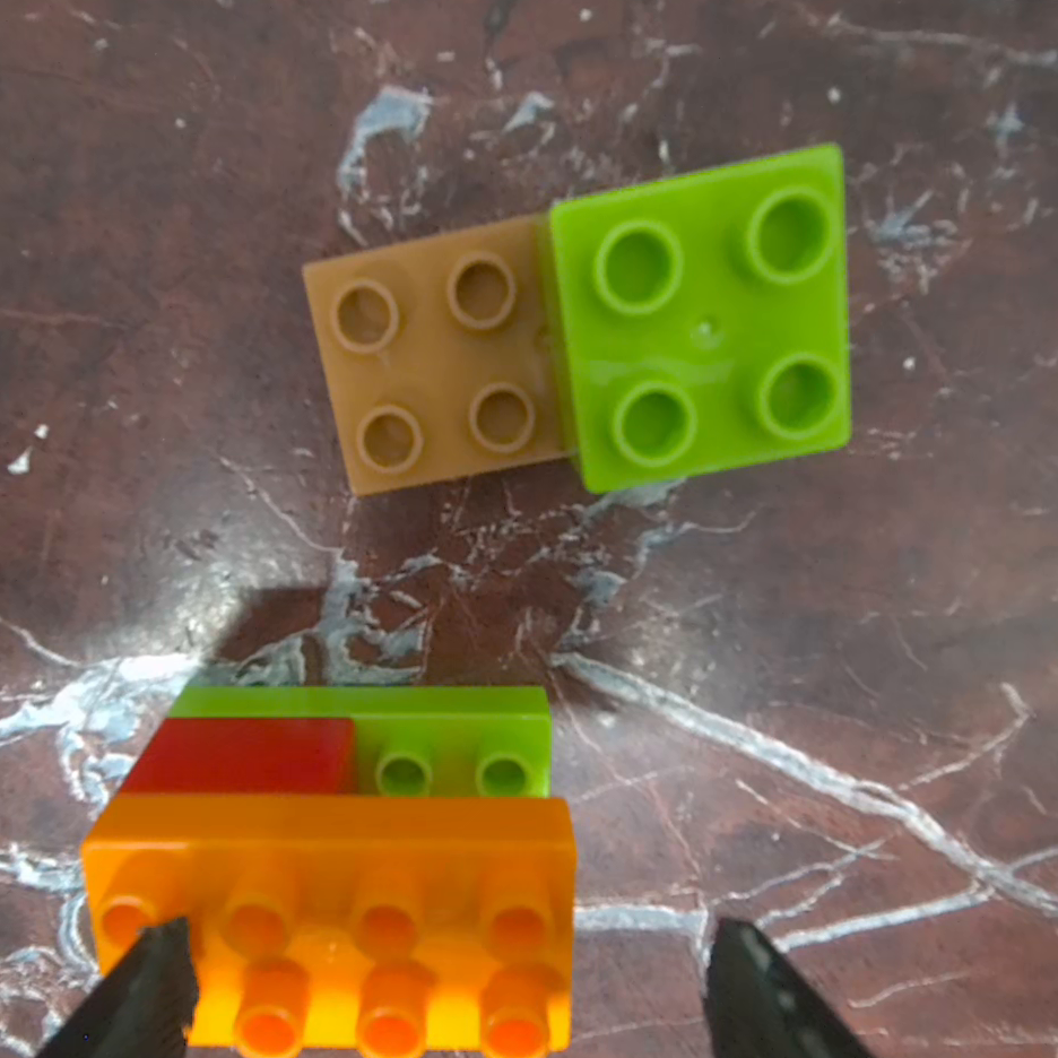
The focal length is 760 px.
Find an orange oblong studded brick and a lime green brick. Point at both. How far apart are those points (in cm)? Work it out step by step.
Orange oblong studded brick: at (384, 920), depth ≈ 9.8 cm
Lime green brick: at (701, 266), depth ≈ 8.5 cm
Offset across the image ≈ 8.3 cm
Depth offset = 9.8 - 8.5 = 1.3 cm
Total distance = sqrt(offset across the image^2 + depth offset^2) = sqrt(8.3^2 + 1.3^2) = 8.4 cm
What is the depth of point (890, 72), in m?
0.105
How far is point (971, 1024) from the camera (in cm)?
15.2
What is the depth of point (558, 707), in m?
0.134
